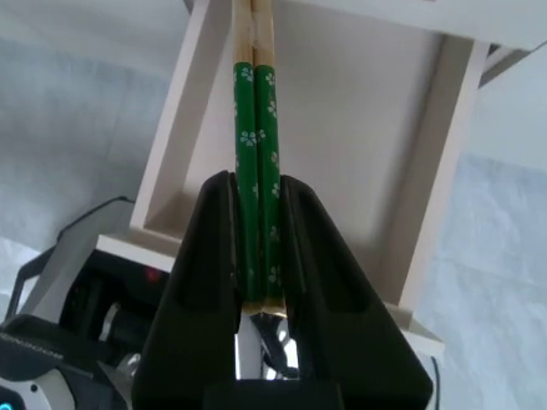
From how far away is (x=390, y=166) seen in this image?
576 mm

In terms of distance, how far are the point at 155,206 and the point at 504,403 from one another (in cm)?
89.4

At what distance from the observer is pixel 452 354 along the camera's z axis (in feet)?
3.078

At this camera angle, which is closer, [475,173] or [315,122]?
[315,122]

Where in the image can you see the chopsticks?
(243, 162)

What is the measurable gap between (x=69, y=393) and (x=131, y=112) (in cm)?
73.0

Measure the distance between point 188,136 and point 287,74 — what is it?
0.559ft

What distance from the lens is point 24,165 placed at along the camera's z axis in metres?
0.970

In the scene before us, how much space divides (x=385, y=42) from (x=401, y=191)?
20.6 centimetres

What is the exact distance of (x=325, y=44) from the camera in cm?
57.6

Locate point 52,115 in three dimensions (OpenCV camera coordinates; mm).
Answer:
(-550, -224, 946)

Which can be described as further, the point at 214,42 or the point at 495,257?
the point at 495,257

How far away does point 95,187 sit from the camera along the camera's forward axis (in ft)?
3.151

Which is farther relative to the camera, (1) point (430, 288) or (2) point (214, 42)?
(1) point (430, 288)

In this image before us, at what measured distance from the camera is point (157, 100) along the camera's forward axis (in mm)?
924

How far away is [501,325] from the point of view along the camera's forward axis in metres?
0.923

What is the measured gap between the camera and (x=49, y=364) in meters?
0.322

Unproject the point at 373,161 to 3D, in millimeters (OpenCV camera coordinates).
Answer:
(135, -61, 578)
